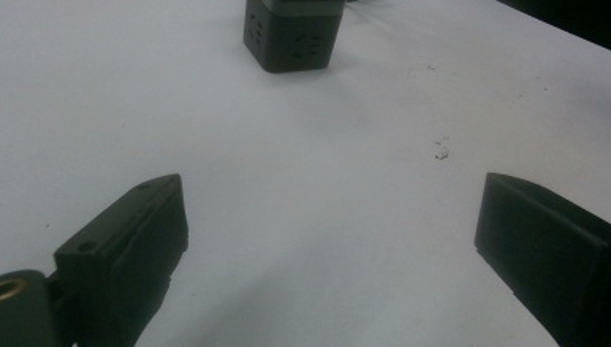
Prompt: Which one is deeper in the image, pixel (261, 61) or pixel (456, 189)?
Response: pixel (261, 61)

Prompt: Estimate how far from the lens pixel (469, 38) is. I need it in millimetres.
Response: 404

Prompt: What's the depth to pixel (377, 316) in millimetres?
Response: 151

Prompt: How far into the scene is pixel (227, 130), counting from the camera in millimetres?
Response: 210

